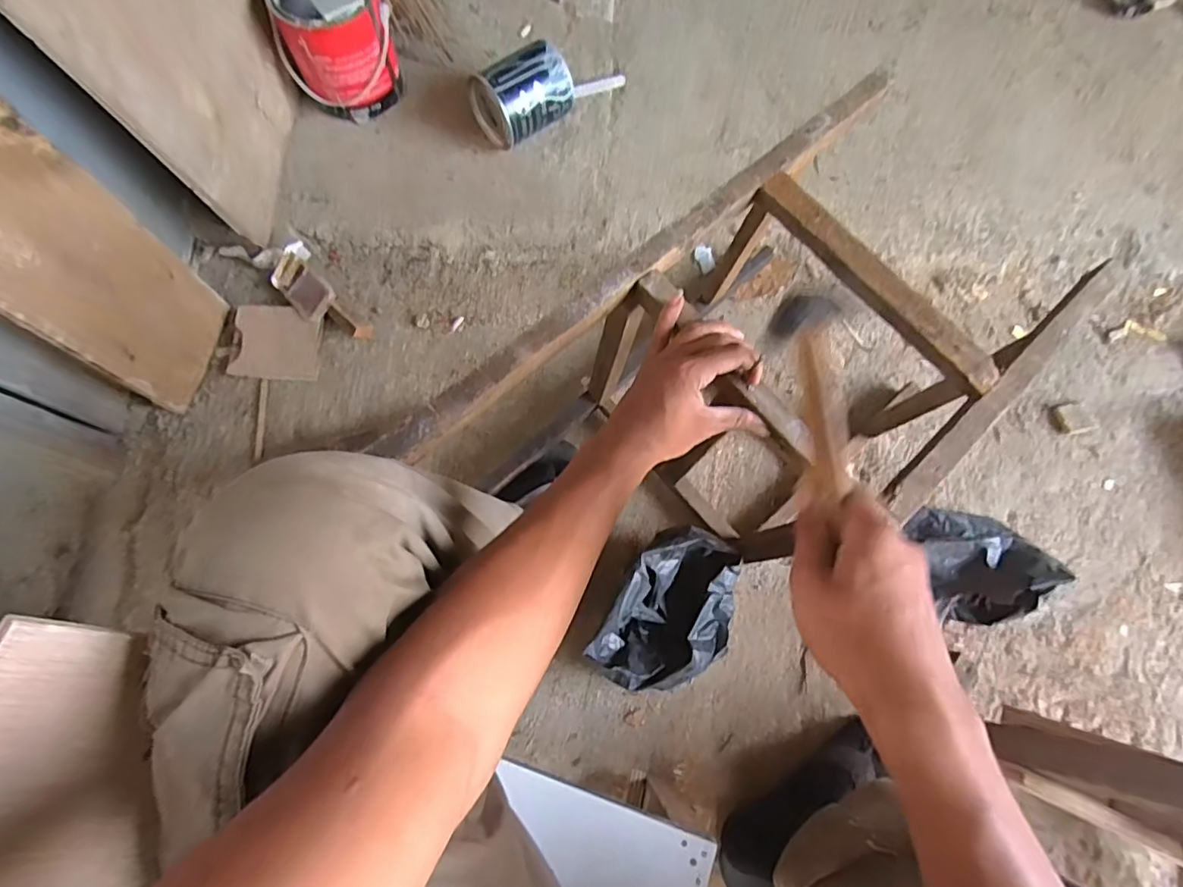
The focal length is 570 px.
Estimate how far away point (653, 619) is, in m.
0.64
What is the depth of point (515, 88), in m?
0.83
